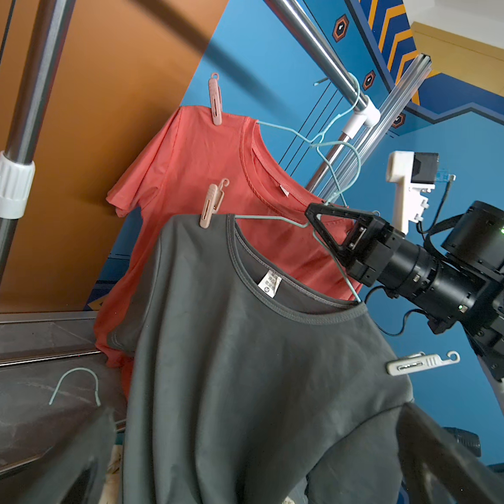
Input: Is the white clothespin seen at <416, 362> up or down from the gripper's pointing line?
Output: Move the gripper down.
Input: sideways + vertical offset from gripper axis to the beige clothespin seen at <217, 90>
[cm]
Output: It's 6.1 centimeters left and 9.7 centimeters up in the gripper's frame.
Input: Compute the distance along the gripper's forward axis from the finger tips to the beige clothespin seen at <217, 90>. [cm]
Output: Looks like 42.2 centimeters.
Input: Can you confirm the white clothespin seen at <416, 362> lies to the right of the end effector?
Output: Yes
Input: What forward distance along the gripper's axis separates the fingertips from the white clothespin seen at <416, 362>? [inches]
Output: Still 7.0 inches.
